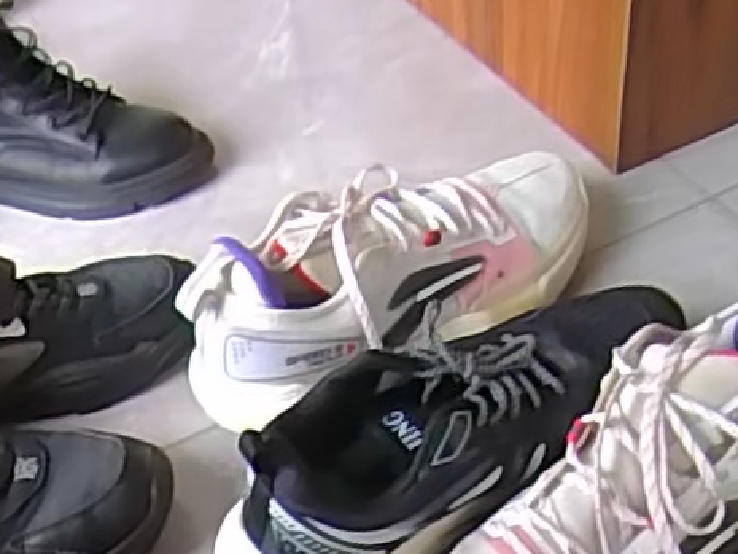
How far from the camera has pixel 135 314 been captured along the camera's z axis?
25.54 inches

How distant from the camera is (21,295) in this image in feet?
2.123

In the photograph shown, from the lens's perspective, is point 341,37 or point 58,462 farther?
point 341,37

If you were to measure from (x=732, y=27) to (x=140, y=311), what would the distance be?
0.490 metres

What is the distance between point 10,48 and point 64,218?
0.138 meters

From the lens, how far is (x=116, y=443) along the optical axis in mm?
574

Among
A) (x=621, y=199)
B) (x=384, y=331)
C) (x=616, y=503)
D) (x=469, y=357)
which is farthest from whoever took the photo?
(x=621, y=199)

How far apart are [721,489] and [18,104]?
0.595 meters

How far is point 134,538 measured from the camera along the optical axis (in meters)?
0.553

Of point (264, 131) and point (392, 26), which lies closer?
point (264, 131)

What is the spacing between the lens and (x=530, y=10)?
2.772 ft

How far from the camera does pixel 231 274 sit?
56.6cm

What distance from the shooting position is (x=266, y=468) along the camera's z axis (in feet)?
1.553

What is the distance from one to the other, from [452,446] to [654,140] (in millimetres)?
394

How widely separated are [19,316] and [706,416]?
0.401m

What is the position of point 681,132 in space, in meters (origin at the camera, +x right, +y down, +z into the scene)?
(0.245, -0.113, 0.798)

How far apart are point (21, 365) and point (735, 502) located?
416 mm

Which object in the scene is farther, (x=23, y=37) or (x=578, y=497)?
(x=23, y=37)

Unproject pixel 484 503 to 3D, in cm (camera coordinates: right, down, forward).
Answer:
(5.9, 11.5, 51.7)

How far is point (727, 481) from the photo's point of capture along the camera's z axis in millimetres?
475

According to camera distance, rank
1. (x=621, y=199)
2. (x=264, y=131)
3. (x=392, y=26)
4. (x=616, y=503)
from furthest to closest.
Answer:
(x=392, y=26), (x=264, y=131), (x=621, y=199), (x=616, y=503)

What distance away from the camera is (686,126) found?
31.41 inches

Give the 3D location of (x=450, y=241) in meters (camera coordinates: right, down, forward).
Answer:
(0.051, -0.022, 0.633)
